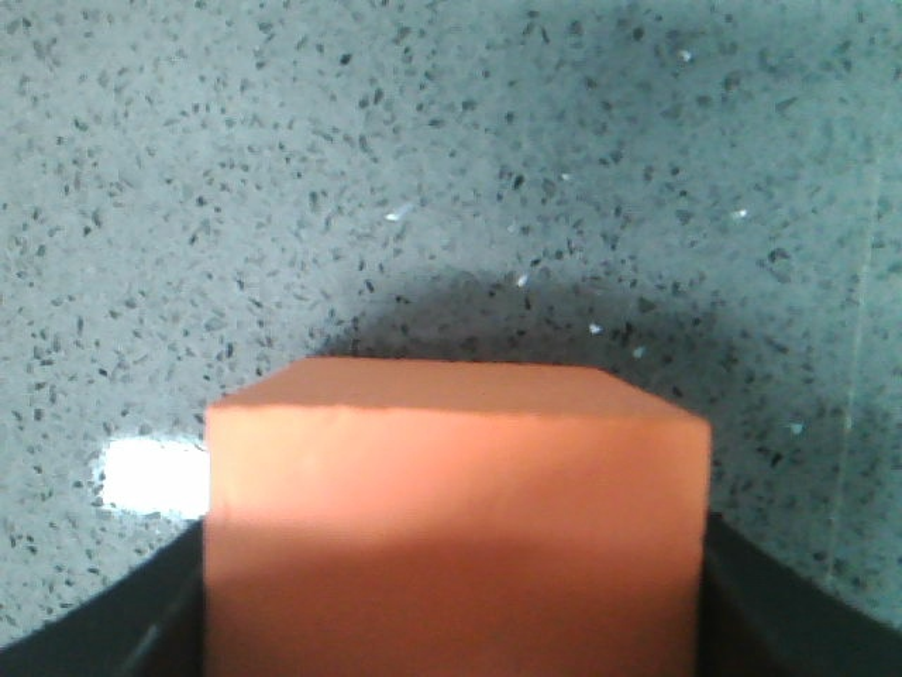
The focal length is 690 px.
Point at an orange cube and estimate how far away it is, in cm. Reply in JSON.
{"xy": [417, 518], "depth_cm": 7.8}
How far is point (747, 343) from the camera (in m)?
0.141
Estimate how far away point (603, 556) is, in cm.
7.9
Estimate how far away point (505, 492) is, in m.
0.079
